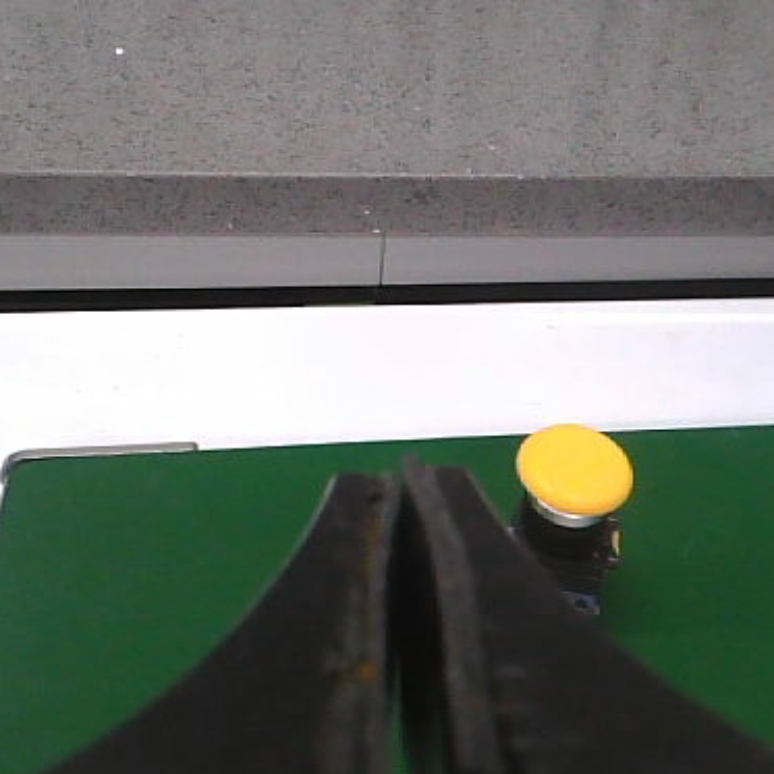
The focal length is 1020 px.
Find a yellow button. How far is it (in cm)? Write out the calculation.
Pixel: (573, 467)
Endpoints: (517, 470), (631, 470)
Size in pixels = 631 - 517 = 114 px
Physical size: about 3.9 cm
Distance = focal length * physical size / size in pixels = 1020 * 3.9 / 114 = 34.9 cm
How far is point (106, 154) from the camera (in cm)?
56.4
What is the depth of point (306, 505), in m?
0.416
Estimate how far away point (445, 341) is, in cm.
60.8
